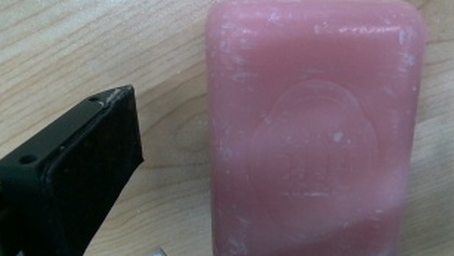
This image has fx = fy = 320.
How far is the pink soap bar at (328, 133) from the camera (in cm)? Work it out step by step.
Actual span ≈ 5.0 cm
Edges: (212, 133), (413, 133)
Apparent span = 413 − 212 = 201 px
Depth = focal length × actual span ÷ apparent span = 320 × 5.0 ÷ 201 = 8.0 cm
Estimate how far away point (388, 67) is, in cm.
7.3
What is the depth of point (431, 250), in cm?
12.0
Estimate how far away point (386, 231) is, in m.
0.08
